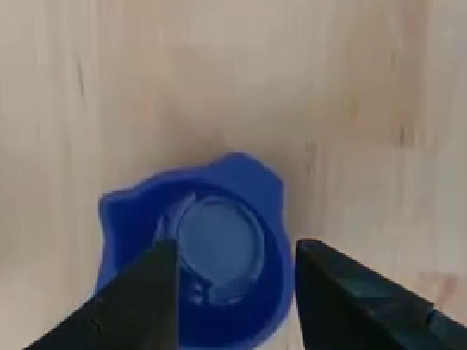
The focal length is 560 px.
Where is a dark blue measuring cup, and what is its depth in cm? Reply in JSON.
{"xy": [207, 206], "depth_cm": 15.9}
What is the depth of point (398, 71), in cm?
14.1
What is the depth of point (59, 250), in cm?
18.8
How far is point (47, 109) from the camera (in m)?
0.178
